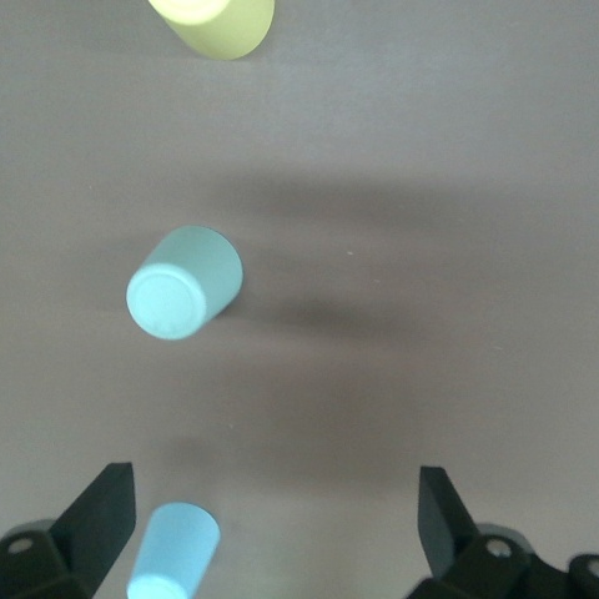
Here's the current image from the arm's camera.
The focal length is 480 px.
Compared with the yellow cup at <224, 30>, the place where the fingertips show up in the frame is lower.
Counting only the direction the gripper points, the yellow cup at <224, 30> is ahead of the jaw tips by 6.2 inches.
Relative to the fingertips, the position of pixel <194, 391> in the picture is higher.
